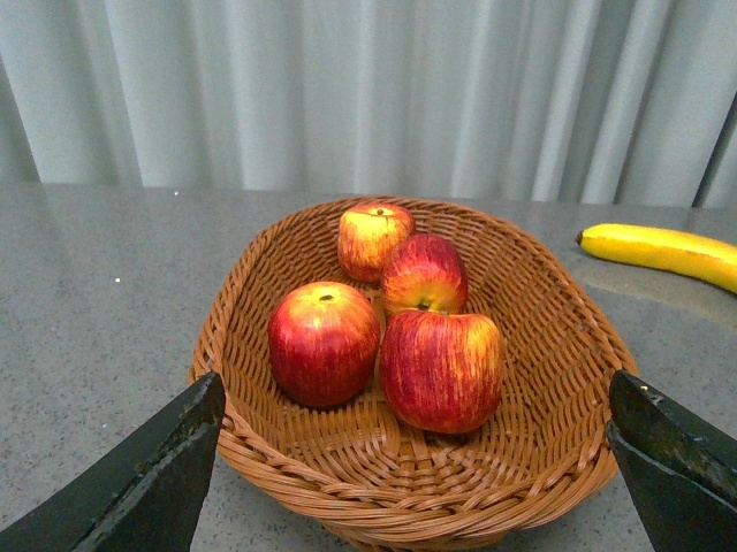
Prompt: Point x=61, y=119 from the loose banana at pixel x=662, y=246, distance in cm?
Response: 77.5 cm

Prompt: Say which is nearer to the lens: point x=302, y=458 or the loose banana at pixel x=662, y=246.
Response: point x=302, y=458

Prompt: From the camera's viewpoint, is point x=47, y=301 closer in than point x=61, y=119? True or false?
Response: true

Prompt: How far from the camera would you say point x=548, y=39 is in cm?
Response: 58.3 cm

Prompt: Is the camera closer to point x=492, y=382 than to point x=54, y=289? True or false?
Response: true

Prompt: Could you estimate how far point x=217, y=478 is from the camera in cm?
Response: 24.7 cm

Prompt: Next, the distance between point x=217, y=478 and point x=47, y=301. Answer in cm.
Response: 26.6 cm

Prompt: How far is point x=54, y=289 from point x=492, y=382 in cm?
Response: 39.9 cm

